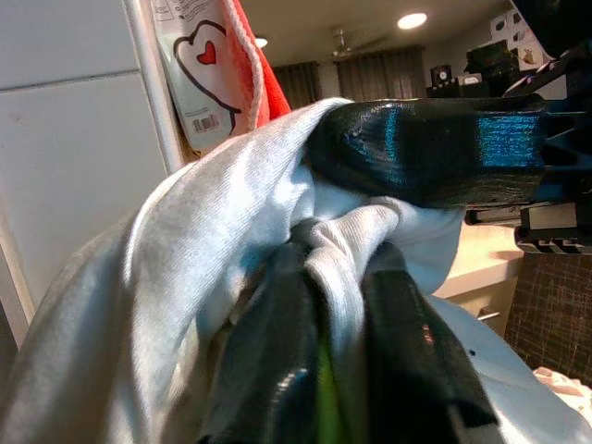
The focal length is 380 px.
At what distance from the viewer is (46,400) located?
79 mm

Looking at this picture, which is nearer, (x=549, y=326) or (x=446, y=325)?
(x=446, y=325)

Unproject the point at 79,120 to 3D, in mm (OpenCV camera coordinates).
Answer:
(-169, -79, 288)

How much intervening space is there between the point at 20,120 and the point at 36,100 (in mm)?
19

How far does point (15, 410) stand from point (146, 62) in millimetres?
282

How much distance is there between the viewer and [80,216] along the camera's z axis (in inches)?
11.61

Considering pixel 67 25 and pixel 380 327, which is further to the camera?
pixel 67 25

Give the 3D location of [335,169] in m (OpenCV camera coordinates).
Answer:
(0.008, -0.012, 0.086)

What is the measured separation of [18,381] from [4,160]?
26.6cm

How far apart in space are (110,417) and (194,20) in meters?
0.375

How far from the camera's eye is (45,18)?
0.905 feet

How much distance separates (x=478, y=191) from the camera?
0.284ft

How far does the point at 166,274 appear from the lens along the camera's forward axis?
2.72 inches

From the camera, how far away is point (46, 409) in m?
0.079

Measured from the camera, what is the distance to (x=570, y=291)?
1.999ft

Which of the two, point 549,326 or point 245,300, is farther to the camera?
point 549,326

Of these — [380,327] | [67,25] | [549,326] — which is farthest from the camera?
[549,326]

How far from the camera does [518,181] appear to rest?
0.086 m

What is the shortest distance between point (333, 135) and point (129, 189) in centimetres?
26.1

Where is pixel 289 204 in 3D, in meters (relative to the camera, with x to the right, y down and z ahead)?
(-0.002, -0.004, 0.083)

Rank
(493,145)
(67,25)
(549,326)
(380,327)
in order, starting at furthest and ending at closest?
(549,326) → (67,25) → (493,145) → (380,327)

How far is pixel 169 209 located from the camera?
0.257ft

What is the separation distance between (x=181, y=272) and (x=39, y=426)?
48 millimetres
